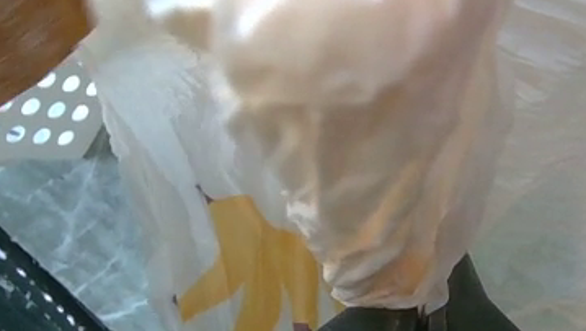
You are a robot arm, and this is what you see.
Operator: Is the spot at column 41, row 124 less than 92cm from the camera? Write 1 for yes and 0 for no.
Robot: 1
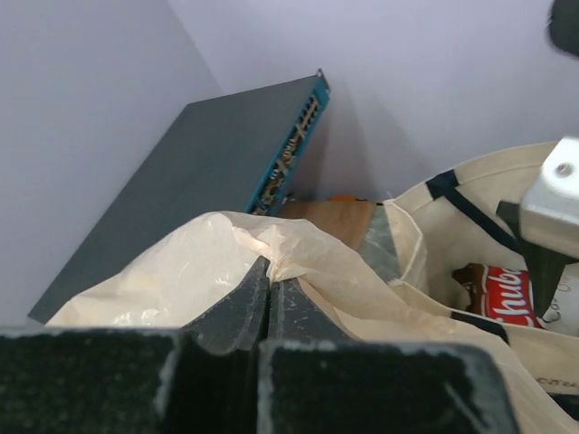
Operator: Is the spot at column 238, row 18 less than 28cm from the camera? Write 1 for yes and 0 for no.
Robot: 0
